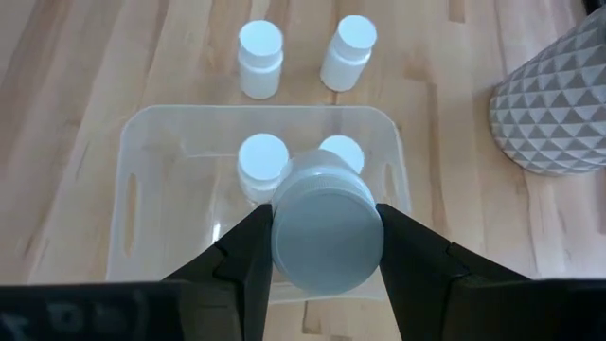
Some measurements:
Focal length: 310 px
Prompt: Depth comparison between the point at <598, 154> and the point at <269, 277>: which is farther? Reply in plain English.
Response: Of the point at <598, 154> and the point at <269, 277>, the one with the larger depth is the point at <598, 154>.

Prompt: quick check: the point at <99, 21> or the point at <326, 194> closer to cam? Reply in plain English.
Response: The nearer to the camera, of the point at <99, 21> and the point at <326, 194>, is the point at <326, 194>.

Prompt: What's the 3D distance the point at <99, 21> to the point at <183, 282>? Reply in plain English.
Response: Measured point to point, the point at <99, 21> and the point at <183, 282> are 37.4 centimetres apart.

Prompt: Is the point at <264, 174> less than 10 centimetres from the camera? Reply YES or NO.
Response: NO

